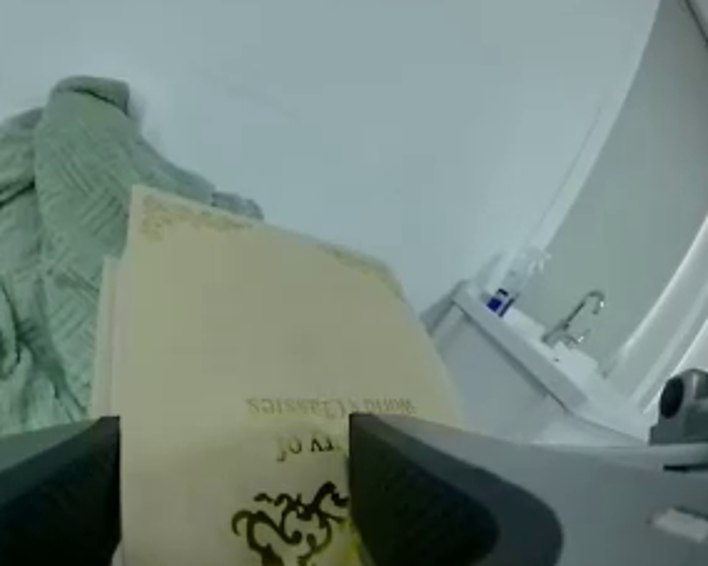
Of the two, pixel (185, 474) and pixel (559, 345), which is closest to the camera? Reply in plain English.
Of pixel (185, 474) and pixel (559, 345), the one in front from the camera's view is pixel (185, 474).
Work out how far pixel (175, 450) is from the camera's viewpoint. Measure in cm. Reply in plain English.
By my estimate, pixel (175, 450) is 8.0 centimetres from the camera.
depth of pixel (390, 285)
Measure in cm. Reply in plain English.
Relative to the camera, pixel (390, 285) sits at a depth of 15.9 centimetres.
